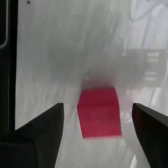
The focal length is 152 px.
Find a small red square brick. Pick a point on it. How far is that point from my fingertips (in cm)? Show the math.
Where the fingertips would meet: at (98, 109), depth ≈ 10.9 cm
Small red square brick: at (98, 112), depth ≈ 10.8 cm
Ahead = object depth - fingertip depth = 10.8 - 10.9 = -0.1 cm
Right of the fingertips ≈ 0.0 cm
Down from the fingertips ≈ 0.1 cm
Total distance = sqrt(ahead^2 + right^2 + down^2) = sqrt((-0.1)^2 + 0.0^2 + 0.1^2) = 0.1 cm
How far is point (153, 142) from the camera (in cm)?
7.9
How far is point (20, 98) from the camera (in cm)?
14.7
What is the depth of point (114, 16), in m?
0.11
